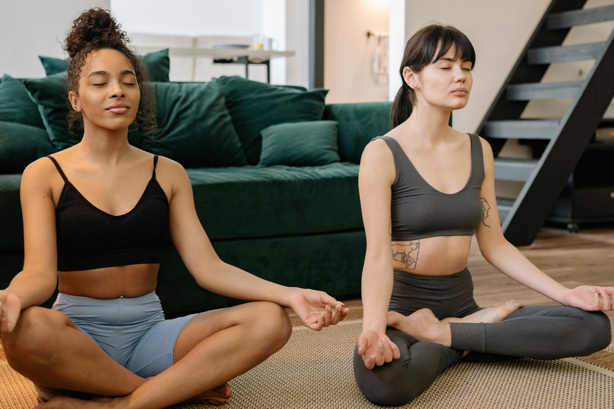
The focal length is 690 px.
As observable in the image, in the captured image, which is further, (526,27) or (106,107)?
(526,27)

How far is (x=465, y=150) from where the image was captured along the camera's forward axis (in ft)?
6.27

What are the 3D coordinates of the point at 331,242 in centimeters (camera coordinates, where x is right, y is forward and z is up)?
(9, 265, -14)

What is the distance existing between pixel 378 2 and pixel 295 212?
5.13 m

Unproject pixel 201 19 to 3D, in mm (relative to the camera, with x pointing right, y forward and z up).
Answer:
(-1079, 6933, 1892)

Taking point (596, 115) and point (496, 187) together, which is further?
point (496, 187)

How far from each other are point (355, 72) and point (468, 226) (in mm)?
5461

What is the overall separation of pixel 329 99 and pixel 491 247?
16.6 feet

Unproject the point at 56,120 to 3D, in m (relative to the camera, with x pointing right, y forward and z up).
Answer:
(-0.99, 2.67, 0.33)

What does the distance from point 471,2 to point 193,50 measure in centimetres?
226

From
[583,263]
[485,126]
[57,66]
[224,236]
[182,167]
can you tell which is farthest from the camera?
[485,126]

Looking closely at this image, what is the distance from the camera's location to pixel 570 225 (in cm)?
452

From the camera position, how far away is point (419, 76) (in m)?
1.80

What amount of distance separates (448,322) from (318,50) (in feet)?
16.3

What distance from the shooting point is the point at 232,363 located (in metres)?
1.47

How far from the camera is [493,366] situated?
1894 millimetres

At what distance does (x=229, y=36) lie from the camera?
680 centimetres

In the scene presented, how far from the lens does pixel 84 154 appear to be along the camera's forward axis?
1575 mm

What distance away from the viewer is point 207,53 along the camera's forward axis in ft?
18.9

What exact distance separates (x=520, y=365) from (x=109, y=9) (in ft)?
6.71

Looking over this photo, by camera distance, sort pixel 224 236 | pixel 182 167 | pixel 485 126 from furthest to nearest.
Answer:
pixel 485 126 > pixel 224 236 > pixel 182 167

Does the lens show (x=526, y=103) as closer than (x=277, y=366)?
No

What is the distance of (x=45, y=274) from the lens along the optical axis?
4.55ft
